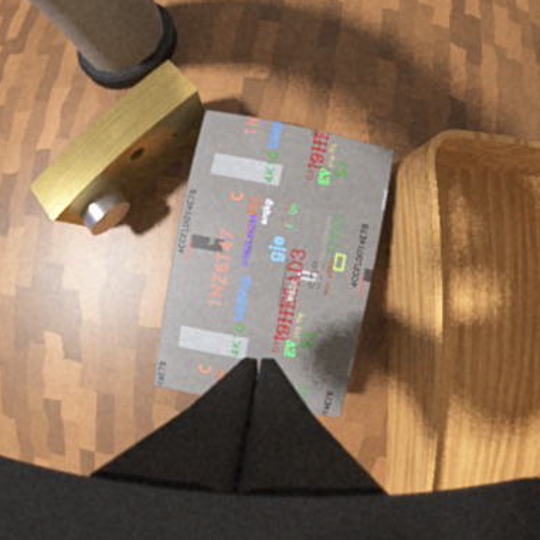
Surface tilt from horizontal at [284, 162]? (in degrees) 0
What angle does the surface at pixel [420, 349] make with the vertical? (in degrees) 0
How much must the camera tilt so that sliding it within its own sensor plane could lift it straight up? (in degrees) 88
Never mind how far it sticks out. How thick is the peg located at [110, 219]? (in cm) 3
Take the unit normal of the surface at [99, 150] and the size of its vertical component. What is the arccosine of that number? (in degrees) 0
